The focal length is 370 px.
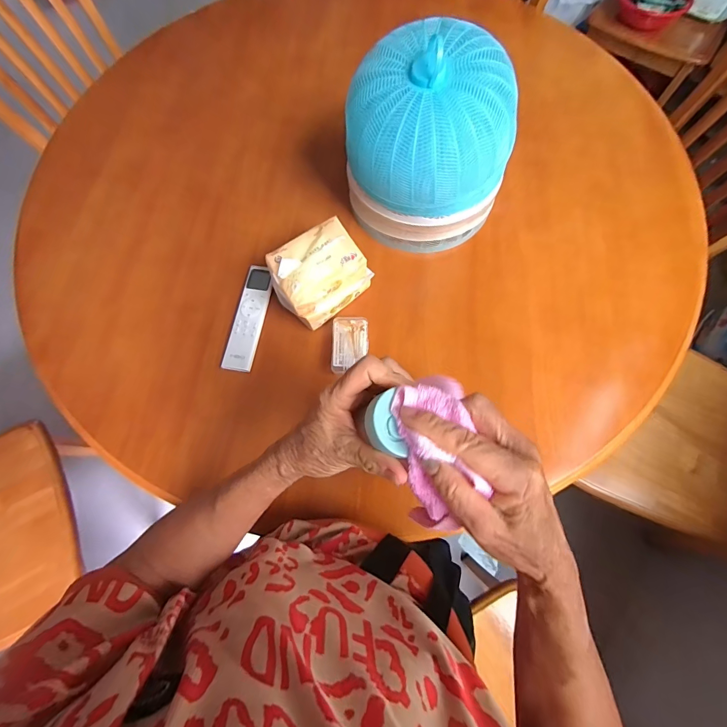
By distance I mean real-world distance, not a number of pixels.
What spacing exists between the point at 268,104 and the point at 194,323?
499 millimetres

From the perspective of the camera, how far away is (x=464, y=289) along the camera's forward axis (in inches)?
23.52

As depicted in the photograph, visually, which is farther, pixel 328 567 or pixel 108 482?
pixel 108 482

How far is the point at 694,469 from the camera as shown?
81.6cm

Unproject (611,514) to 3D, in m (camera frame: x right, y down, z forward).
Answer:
(0.784, 0.467, 1.249)

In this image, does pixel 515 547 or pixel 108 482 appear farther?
pixel 108 482

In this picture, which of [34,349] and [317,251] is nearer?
[317,251]

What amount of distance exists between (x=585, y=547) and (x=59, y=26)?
2.18 m

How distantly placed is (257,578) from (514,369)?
1.419ft

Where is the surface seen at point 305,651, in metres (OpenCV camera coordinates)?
(-0.037, 0.180, 0.255)

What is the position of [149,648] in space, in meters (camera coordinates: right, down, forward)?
(-0.130, 0.171, 0.242)

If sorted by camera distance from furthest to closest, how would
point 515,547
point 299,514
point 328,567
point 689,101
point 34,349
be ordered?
point 689,101
point 34,349
point 299,514
point 328,567
point 515,547

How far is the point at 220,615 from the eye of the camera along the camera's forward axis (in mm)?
283

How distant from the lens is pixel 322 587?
326mm

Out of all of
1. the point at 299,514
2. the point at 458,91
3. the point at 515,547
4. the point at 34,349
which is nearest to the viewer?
the point at 515,547

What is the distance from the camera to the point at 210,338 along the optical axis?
0.58 meters

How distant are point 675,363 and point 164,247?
2.730 ft

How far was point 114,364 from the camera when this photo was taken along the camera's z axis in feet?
1.89

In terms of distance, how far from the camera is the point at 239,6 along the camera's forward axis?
79.4cm

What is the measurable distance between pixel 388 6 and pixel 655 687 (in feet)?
6.45

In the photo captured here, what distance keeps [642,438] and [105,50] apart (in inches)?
68.49

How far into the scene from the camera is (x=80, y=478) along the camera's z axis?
3.615 feet

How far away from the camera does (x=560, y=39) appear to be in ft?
2.45
